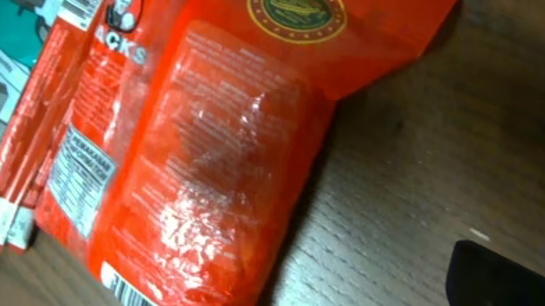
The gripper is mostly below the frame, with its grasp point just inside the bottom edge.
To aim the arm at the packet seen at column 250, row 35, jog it 1.1cm right and 4.2cm up.
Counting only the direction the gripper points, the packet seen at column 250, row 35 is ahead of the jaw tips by 5.2cm.
